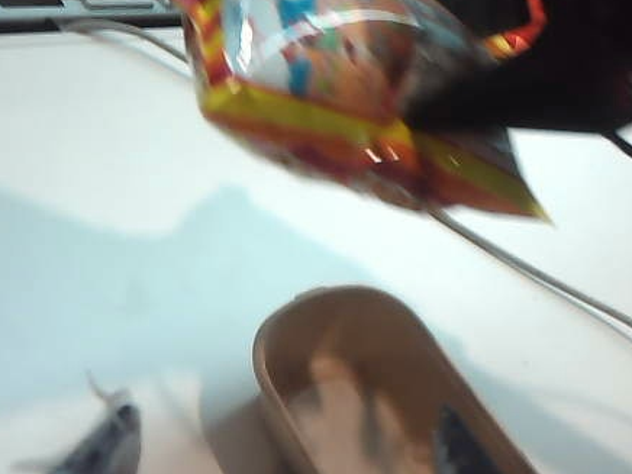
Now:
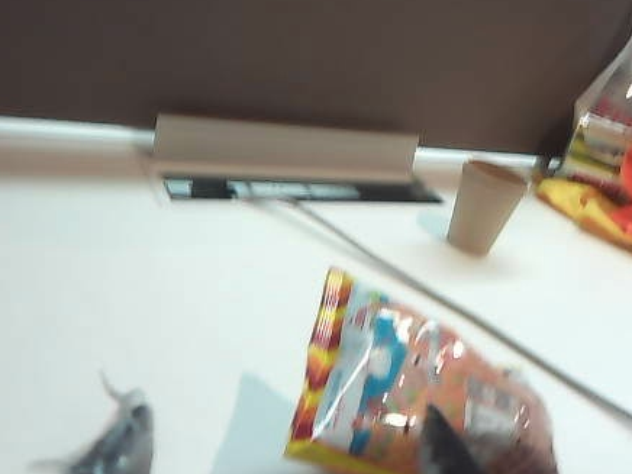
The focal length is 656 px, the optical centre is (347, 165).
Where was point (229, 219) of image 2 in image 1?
[58, 60]
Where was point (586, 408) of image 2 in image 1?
[491, 263]
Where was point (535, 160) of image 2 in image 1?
out of view
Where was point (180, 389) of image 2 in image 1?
[23, 330]
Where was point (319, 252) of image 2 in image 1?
[185, 101]
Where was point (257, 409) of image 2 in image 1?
[133, 339]
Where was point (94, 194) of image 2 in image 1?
out of view
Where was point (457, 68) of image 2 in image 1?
out of view
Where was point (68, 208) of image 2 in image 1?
out of view
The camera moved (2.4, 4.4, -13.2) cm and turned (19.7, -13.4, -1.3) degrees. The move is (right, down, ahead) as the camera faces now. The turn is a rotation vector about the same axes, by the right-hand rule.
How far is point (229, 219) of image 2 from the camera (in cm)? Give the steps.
Same point in image 1: (58, 60)
Lens distortion: small
With the camera's turn undone = (58, 60) rotated by (-19.7, 13.4, 1.3) degrees = (227, 284)
Disparity in y = 284 - 219 = 65 px
Pixels from centre = 284 - 165 = 119 px
Depth = (focal length * move down - pixels from centre * move ahead) / disparity = (656 * 4.4 - 119 * (-13.2)) / 65 = (2886.4 - (-1570.8)) / 65 = 4457.2 / 65 = 68.6 cm
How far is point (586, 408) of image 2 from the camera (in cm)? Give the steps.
Same point in image 1: (491, 263)
Lens distortion: small
With the camera's turn undone = (491, 263) rotated by (-19.7, 13.4, 1.3) degrees = (691, 546)
Disparity in y = 546 - 408 = 138 px
Pixels from centre = 546 - 165 = 381 px
Depth = (focal length * move down - pixels from centre * move ahead) / disparity = (656 * 4.4 - 381 * (-13.2)) / 138 = (2886.4 - (-5029.2)) / 138 = 7915.6 / 138 = 57.4 cm
